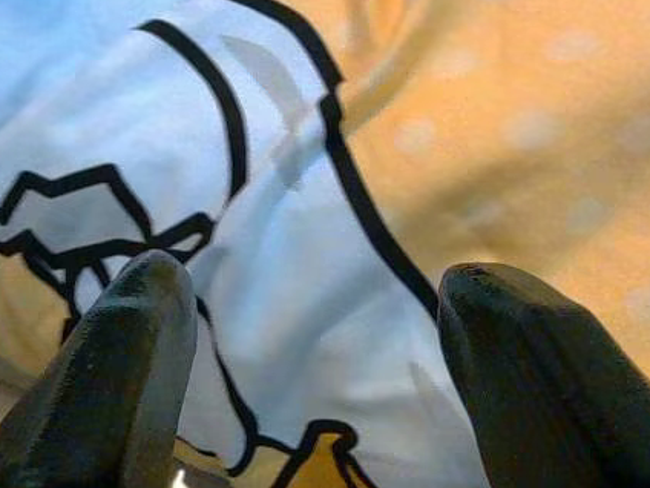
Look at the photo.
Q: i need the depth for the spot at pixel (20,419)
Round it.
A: Roughly 6 cm.
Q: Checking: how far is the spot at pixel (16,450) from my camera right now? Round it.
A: Roughly 6 cm.
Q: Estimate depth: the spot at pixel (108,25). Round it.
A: Roughly 21 cm.
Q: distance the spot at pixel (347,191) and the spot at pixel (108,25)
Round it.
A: Roughly 10 cm.
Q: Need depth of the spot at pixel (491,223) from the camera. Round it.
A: Roughly 17 cm.
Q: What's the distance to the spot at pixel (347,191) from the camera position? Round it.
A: Roughly 18 cm.
